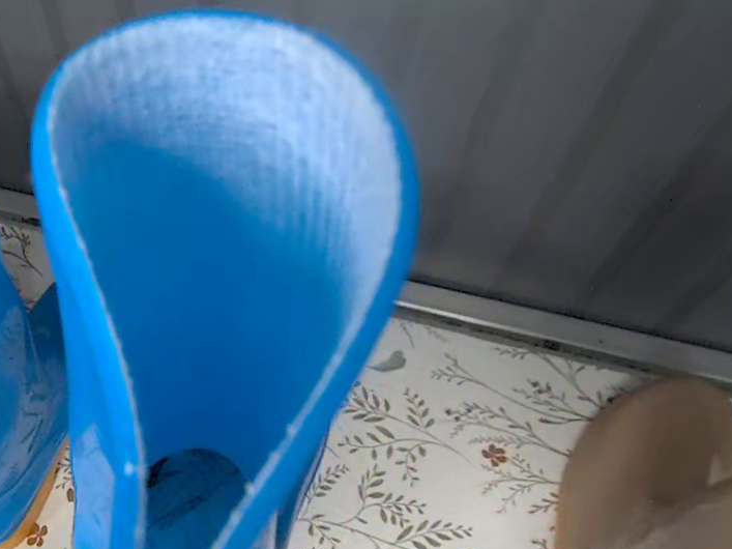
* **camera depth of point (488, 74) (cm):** 45.2
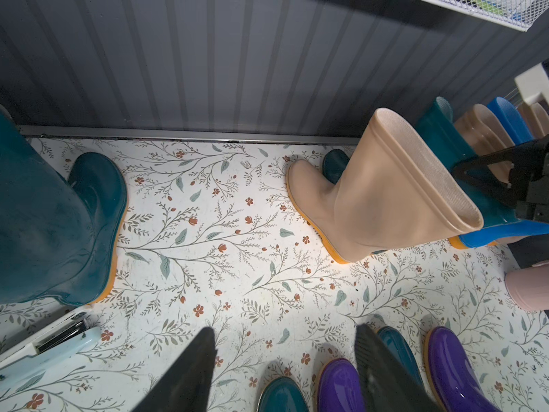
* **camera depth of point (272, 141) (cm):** 56.9
